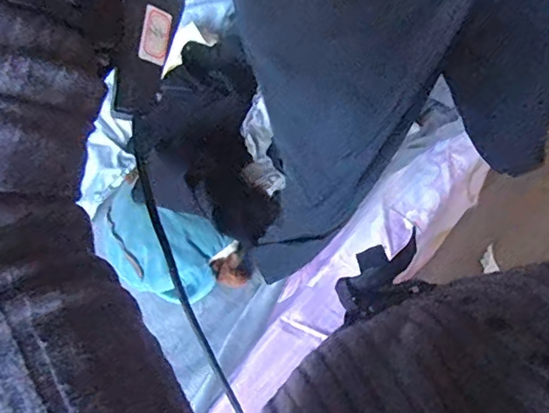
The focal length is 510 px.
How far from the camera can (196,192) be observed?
98.1cm

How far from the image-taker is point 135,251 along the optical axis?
0.983 m

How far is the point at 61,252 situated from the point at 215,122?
97.9cm

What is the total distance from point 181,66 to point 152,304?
0.569 metres

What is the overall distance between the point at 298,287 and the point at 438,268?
801mm

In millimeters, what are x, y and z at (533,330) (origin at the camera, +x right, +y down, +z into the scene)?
(141, 67, 276)

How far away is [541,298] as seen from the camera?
304 millimetres

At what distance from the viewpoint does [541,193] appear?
5.433 feet

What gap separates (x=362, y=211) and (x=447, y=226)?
1.026 feet

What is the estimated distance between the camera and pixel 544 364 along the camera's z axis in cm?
24.3

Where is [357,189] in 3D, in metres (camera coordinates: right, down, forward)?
(0.124, -0.026, 0.761)

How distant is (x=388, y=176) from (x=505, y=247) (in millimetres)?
711

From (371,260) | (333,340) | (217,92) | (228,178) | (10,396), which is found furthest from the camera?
(217,92)

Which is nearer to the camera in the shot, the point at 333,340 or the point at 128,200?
the point at 333,340

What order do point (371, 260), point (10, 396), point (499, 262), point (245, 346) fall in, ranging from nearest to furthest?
point (10, 396) < point (371, 260) < point (245, 346) < point (499, 262)

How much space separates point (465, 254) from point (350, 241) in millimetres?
746

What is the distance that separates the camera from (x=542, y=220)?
5.160ft

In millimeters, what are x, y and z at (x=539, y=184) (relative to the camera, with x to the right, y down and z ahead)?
(878, -74, 1678)

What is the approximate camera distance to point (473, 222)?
1626mm

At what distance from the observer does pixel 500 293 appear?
334 millimetres

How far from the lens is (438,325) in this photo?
1.032ft

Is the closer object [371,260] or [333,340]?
[333,340]

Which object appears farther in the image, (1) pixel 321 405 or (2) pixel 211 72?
(2) pixel 211 72
